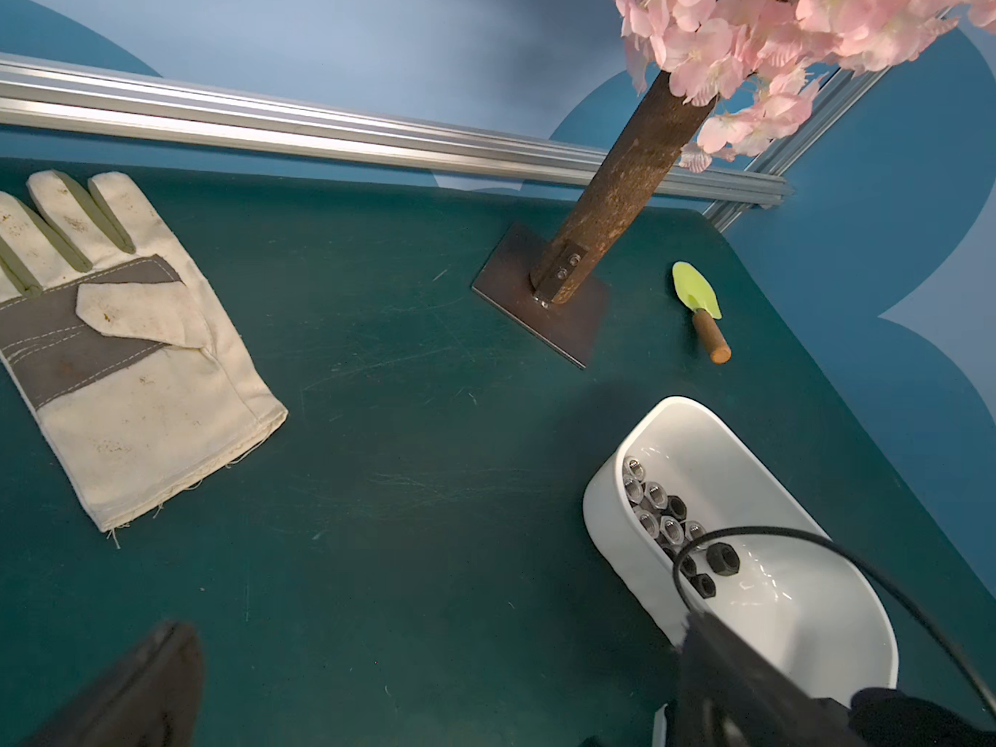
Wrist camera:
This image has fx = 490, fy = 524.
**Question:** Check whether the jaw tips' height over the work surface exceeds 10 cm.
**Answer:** yes

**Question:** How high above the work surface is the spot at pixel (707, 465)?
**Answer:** 2.3 cm

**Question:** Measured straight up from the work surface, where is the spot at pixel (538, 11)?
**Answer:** 17.8 cm

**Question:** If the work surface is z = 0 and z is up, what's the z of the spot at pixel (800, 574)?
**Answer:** 1.9 cm

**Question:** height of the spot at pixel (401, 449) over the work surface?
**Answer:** 0.0 cm

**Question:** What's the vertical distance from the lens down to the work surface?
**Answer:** 33.2 cm

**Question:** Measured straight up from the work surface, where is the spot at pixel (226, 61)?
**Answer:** 8.3 cm

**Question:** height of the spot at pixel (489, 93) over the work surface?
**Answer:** 10.1 cm

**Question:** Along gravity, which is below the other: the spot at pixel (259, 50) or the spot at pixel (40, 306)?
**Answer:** the spot at pixel (40, 306)

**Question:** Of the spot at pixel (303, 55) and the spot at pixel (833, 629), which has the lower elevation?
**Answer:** the spot at pixel (833, 629)

